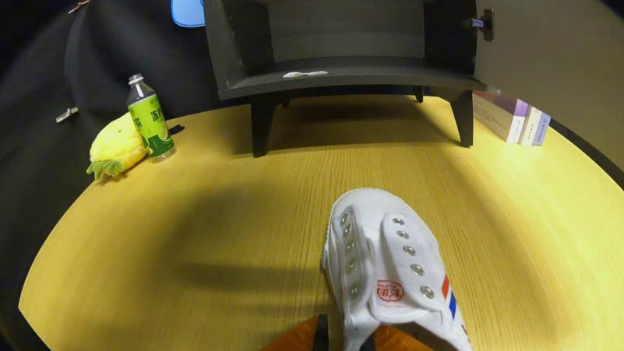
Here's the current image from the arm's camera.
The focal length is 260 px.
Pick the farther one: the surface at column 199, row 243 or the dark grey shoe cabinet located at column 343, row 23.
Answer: The dark grey shoe cabinet located at column 343, row 23.
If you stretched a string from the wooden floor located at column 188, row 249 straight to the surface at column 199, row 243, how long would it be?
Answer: 1.4 cm.
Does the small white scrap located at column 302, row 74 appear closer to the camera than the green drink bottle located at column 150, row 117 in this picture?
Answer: Yes.
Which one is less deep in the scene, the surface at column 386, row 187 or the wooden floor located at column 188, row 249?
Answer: The wooden floor located at column 188, row 249.
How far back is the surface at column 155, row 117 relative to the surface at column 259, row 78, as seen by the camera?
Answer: 6.3 cm.
